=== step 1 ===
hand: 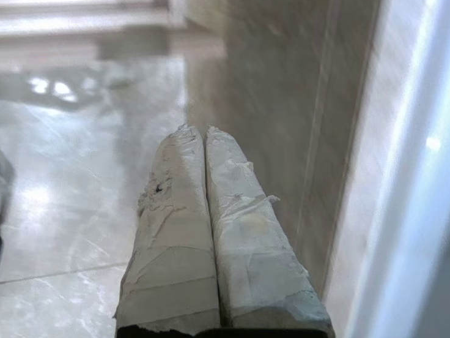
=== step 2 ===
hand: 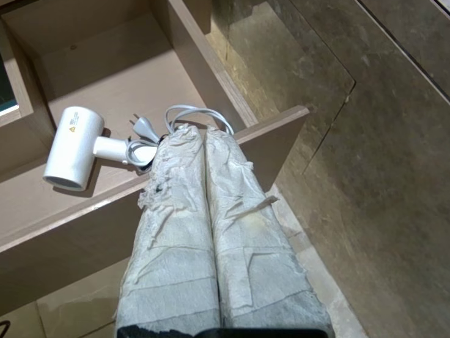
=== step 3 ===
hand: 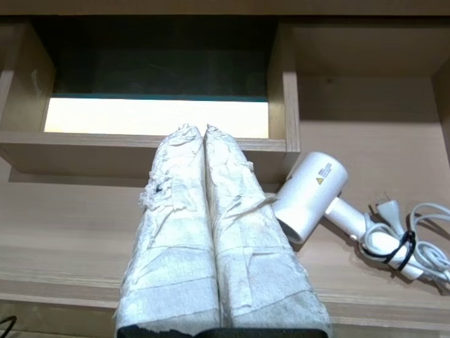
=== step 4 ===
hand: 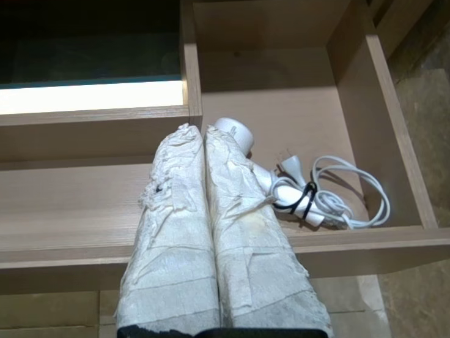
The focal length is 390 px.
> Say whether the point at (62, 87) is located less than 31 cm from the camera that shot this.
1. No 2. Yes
1
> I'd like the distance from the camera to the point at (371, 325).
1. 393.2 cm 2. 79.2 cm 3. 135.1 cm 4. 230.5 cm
2
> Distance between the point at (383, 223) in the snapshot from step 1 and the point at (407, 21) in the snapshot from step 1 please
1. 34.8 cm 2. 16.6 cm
2
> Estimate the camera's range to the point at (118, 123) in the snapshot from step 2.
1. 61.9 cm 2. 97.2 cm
1
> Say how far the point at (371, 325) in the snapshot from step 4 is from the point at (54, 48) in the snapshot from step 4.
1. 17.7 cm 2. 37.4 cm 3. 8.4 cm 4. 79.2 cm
4
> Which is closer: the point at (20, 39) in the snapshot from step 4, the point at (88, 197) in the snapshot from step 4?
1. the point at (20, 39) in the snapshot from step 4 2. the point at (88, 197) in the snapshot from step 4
2
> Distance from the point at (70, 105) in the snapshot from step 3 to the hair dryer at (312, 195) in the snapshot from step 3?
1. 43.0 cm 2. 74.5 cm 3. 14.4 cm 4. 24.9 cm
1
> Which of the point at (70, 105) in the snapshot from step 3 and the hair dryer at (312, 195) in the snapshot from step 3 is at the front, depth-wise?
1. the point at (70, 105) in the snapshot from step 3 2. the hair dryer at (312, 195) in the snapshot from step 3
2
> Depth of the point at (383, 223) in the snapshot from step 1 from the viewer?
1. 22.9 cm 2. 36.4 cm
2
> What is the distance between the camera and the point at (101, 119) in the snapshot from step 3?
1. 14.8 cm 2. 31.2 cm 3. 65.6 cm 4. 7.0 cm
3
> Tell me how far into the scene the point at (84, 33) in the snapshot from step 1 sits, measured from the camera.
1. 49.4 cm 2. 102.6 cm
1
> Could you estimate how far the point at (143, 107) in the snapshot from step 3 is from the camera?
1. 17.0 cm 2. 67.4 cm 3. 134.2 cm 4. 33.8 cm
2
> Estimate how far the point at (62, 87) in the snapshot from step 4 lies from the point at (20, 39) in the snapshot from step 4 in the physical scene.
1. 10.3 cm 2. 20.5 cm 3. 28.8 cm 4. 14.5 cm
4
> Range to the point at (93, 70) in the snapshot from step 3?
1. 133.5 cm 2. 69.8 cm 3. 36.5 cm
2
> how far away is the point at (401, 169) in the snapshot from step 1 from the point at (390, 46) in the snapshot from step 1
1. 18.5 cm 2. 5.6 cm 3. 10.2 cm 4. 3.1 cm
3
